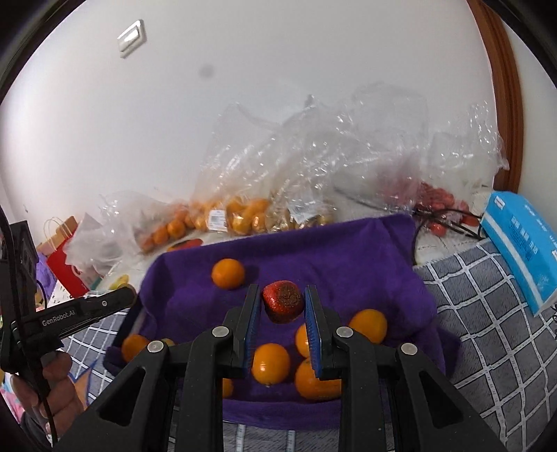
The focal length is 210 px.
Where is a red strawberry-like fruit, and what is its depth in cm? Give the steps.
Position in the image: (283, 301)
Edge pixels: (279, 280), (288, 322)
Size in the image = √((288 - 279)² + (322 - 280)²) = 43 px
Actual size ≈ 2.3 cm
Depth = focal length × actual size / size in the image = 210 × 2.3 / 43 = 11.2 cm
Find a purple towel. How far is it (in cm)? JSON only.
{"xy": [348, 264], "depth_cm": 23.9}
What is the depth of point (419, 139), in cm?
18.7
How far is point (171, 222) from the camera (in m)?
0.416
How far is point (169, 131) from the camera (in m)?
0.378
